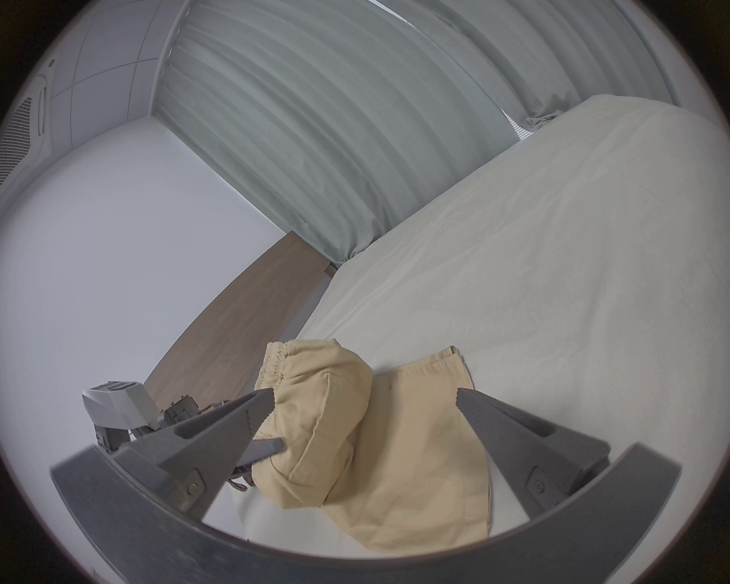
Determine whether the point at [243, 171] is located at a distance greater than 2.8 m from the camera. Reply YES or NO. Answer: NO
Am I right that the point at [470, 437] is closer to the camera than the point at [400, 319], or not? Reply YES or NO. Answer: YES
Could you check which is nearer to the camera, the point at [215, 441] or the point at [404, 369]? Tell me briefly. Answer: Closer: the point at [215, 441]
